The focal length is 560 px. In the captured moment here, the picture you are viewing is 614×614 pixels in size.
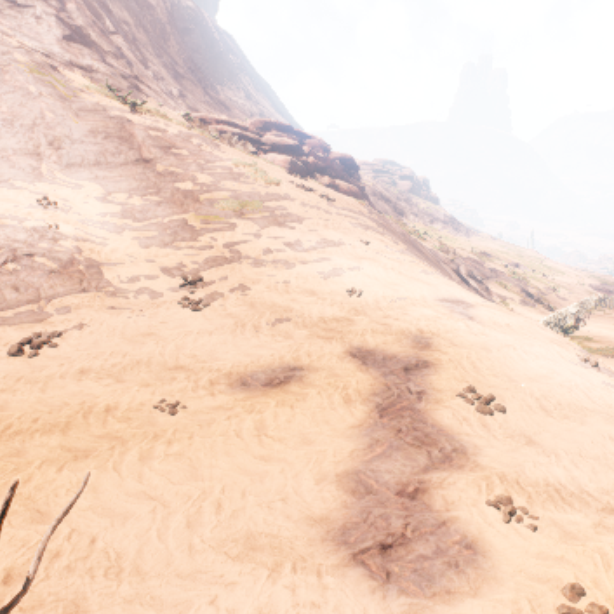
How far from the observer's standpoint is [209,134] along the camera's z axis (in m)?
24.1

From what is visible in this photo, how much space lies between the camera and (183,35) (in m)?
62.7

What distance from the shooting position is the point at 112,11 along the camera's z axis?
43.3m

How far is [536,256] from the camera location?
201 feet

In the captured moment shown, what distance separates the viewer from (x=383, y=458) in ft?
22.0

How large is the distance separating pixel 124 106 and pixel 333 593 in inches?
773

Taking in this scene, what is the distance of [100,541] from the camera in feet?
17.0

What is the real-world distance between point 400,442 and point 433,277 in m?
8.11

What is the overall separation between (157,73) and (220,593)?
143 ft

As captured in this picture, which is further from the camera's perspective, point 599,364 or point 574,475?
point 599,364

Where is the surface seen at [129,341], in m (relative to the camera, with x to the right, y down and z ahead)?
(-2.89, 0.55, 9.89)

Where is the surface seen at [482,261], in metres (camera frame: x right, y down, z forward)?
(12.50, -3.23, 37.75)

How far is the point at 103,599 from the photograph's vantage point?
453 cm

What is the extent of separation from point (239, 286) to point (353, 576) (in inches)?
311

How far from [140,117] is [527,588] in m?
19.2

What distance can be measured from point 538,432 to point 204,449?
453 centimetres

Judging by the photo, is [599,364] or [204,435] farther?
[599,364]

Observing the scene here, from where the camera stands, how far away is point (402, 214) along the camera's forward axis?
57.8 metres

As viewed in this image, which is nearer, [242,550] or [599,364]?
[242,550]

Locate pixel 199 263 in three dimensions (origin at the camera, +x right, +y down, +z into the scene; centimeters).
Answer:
(-234, -102, 1296)

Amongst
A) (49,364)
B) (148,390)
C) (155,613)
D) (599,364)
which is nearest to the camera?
(155,613)

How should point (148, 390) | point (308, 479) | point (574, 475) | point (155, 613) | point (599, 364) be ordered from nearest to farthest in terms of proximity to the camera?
point (155, 613)
point (308, 479)
point (574, 475)
point (148, 390)
point (599, 364)

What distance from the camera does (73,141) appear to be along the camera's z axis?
56.0 ft
